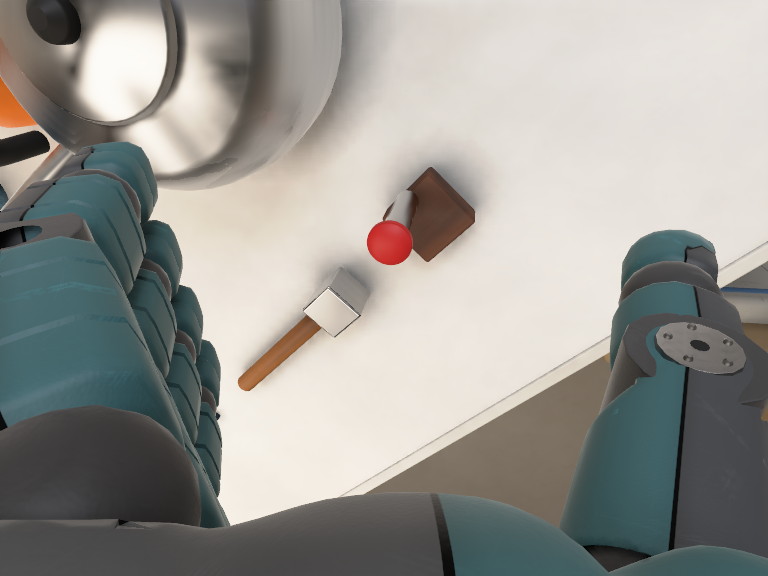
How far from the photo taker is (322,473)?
64.3 cm

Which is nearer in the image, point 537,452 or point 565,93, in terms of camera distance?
point 565,93

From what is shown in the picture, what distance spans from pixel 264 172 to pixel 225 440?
402 mm

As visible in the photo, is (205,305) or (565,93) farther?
(205,305)

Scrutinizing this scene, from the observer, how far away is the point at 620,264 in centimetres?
42.2

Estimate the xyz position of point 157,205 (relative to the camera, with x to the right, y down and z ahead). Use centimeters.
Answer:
(-23.9, -8.7, 48.0)

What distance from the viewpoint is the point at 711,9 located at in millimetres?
322

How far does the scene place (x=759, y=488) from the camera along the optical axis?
0.082 meters

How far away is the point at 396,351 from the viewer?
20.33 inches

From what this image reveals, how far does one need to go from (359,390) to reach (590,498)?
0.483m

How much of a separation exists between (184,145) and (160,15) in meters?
0.069

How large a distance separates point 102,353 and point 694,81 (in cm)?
42.6

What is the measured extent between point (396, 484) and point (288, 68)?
1.995m

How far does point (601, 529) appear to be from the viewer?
0.077 meters

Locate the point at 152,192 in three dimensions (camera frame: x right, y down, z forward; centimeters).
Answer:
(-7.6, -3.1, 15.0)

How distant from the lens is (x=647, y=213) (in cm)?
39.6

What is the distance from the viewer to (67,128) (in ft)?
0.911

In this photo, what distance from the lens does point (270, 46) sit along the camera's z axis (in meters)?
0.246

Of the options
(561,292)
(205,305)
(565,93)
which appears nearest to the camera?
(565,93)

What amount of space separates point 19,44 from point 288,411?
0.464m

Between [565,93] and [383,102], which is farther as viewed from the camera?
[383,102]

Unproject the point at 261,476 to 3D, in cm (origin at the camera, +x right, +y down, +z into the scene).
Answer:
(-18.0, 27.7, 67.1)

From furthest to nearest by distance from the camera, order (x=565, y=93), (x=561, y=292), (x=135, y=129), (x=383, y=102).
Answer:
(x=561, y=292)
(x=383, y=102)
(x=565, y=93)
(x=135, y=129)
